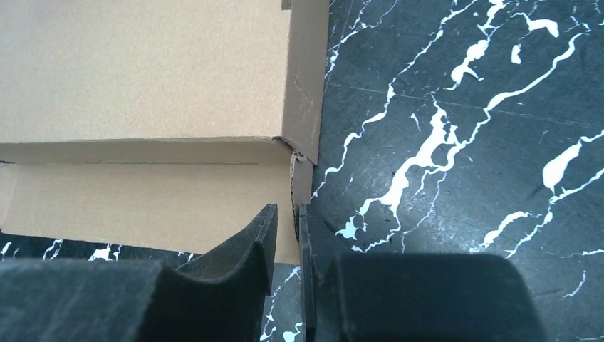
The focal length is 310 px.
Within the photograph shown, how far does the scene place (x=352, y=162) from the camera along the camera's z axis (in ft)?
0.596

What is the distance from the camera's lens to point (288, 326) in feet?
0.573

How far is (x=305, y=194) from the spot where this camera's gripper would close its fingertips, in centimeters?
2.8

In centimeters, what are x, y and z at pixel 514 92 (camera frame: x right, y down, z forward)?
(11.4, -4.4, 16.4)

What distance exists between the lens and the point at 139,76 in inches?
6.25

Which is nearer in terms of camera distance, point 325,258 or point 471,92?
point 325,258

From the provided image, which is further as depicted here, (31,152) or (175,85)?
(31,152)

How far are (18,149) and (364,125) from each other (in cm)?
22.0

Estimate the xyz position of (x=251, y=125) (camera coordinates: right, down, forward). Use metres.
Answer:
(-0.023, -0.021, 0.136)

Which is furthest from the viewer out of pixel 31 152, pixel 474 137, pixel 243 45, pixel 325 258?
pixel 31 152

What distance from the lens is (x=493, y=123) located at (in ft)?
0.538

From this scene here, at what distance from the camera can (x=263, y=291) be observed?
0.318 ft

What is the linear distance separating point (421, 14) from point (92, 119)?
198 millimetres

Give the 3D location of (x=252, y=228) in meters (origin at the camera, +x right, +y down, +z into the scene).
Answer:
(-0.018, 0.019, 0.108)

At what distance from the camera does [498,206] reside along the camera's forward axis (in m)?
0.156

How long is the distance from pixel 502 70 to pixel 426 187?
7.6cm

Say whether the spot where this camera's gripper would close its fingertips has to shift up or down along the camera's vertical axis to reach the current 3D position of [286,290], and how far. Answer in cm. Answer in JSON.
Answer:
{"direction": "down", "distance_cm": 5.0}

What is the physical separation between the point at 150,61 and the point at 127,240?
125mm

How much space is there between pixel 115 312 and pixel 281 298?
160 millimetres

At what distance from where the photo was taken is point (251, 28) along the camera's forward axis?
5.74 inches

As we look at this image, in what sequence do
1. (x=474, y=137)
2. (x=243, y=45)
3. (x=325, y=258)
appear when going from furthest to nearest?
(x=474, y=137) > (x=243, y=45) > (x=325, y=258)

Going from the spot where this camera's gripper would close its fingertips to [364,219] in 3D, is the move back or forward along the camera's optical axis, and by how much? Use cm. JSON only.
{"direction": "forward", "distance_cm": 2.5}

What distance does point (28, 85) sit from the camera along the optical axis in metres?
0.182

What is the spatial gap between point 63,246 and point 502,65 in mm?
320

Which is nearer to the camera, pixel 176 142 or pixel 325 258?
pixel 325 258

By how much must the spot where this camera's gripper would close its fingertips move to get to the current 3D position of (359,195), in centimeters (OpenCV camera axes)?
(4.0, -0.5, 2.8)

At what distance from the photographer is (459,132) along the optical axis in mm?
168
